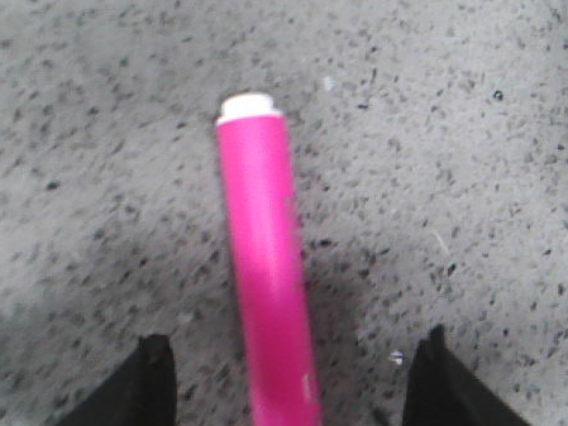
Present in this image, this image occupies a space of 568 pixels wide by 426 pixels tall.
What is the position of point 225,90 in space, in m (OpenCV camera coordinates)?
(-0.014, -0.030, 0.152)

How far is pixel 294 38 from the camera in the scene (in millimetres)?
155

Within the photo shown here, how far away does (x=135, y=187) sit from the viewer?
0.147 meters

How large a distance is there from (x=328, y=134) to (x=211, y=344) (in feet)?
0.192

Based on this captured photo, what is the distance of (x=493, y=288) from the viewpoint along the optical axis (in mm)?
161

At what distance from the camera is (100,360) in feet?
0.474

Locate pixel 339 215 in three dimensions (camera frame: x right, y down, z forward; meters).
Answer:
(0.014, 0.001, 0.155)

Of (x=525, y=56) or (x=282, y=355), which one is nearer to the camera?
(x=282, y=355)

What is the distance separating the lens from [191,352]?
0.486ft

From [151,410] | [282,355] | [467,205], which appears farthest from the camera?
[467,205]

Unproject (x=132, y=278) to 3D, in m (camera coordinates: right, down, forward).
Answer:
(-0.035, 0.015, 0.146)

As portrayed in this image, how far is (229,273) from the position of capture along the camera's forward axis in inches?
5.92

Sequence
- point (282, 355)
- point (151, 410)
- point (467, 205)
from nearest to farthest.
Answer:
point (151, 410), point (282, 355), point (467, 205)

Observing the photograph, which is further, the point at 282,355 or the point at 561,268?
the point at 561,268

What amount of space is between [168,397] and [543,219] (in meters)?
0.110

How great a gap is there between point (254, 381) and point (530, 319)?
0.075 meters

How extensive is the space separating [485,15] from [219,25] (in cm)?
7.0

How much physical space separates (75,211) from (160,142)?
2.5 centimetres

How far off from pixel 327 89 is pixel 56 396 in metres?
0.096

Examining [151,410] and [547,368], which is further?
[547,368]

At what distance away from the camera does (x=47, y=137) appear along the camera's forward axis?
0.144 meters

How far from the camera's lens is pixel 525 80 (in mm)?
165

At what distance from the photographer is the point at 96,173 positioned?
146 mm
